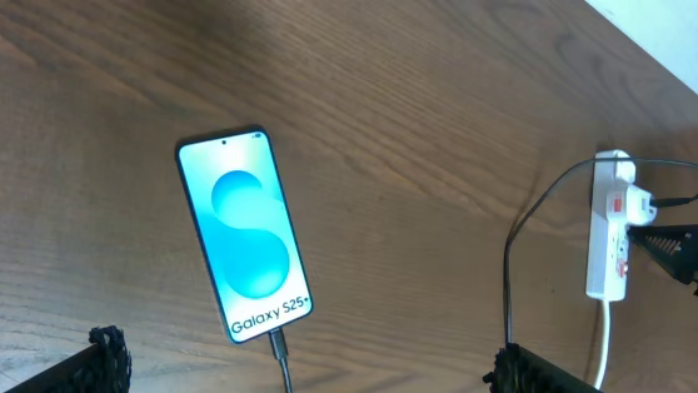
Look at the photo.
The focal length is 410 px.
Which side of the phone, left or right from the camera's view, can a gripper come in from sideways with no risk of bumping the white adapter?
Left
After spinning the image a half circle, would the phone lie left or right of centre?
Right
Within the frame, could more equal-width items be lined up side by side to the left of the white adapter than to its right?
Yes
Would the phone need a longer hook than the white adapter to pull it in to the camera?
No
